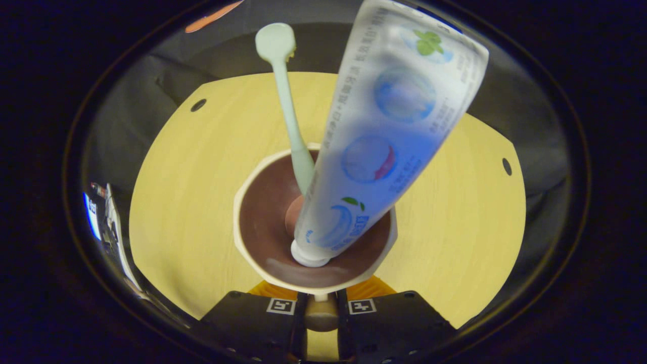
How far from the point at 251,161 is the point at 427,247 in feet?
0.988

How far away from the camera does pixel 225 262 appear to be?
0.596 feet

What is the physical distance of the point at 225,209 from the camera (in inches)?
8.08

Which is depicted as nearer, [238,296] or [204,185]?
[238,296]

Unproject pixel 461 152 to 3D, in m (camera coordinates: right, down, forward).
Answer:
(0.272, -0.076, 0.229)

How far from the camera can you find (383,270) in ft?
0.588

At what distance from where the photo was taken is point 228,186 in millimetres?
215

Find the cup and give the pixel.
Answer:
[262, 202]

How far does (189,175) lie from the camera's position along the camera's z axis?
0.727 feet

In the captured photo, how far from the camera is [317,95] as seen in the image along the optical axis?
266 mm

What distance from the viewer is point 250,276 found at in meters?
0.177

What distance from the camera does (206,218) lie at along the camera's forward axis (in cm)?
20.0

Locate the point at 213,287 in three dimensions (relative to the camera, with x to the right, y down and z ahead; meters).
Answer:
(-0.182, 0.187, 0.165)

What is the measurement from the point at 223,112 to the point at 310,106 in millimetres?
192

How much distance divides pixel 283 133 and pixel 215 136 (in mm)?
142

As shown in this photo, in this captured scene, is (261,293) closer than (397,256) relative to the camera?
Yes

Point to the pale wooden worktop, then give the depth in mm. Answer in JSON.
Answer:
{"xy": [202, 212], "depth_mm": 203}

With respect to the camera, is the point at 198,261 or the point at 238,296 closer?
the point at 238,296

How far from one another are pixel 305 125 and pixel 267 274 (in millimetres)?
240
